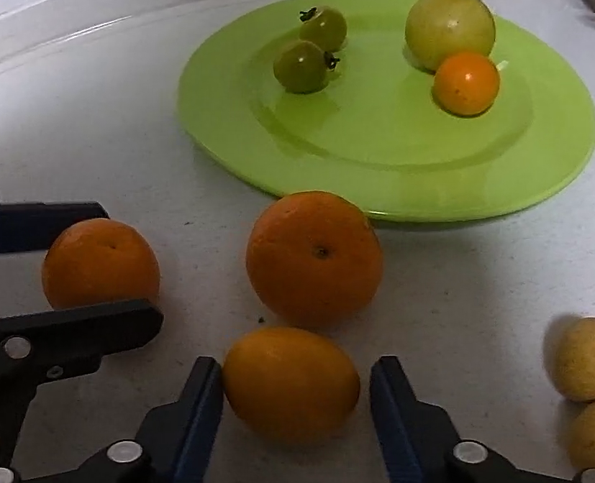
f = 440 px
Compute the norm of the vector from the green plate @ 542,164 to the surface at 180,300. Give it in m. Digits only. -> 0.16
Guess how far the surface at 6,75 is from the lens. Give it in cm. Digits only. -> 31
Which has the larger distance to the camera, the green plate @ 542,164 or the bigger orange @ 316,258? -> green plate
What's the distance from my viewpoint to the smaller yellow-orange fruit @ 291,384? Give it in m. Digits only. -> 0.10
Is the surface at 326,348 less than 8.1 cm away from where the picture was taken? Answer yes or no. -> No
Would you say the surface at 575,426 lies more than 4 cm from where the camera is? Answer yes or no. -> Yes
